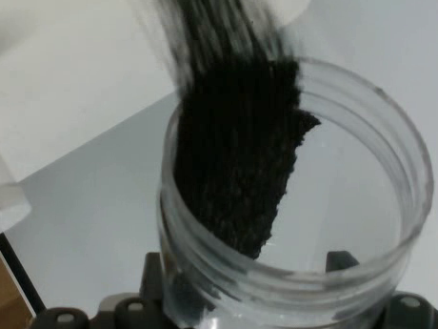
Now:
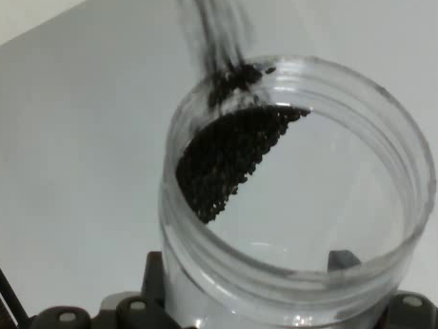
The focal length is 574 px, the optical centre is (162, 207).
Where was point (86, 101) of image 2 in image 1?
[150, 192]
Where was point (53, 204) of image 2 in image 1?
[121, 291]
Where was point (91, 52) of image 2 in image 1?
[154, 147]
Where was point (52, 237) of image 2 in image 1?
hidden
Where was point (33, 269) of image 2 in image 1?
out of view
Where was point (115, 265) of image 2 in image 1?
out of view
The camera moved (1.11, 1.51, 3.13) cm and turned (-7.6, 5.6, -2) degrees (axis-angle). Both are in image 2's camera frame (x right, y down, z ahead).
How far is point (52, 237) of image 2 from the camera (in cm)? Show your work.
Match in image 1: hidden, so can't triangulate
Depth by eye ≈ 104.0 cm
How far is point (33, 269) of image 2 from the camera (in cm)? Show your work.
Match in image 1: out of view, so can't triangulate
Depth by eye ≈ 105.4 cm
